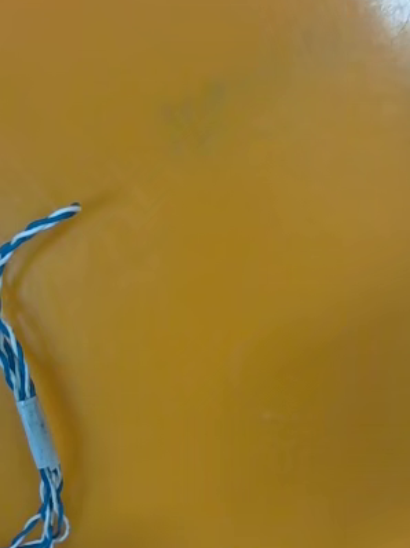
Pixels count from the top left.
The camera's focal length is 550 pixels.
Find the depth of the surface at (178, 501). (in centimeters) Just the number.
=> 15.2
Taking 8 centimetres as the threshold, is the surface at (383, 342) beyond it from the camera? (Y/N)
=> Y
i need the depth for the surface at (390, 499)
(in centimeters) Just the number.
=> 15.2
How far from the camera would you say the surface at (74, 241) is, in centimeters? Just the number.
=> 14.3
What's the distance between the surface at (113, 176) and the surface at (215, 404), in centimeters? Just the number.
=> 6.6
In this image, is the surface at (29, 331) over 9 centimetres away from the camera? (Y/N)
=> Y
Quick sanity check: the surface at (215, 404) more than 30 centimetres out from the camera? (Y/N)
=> N
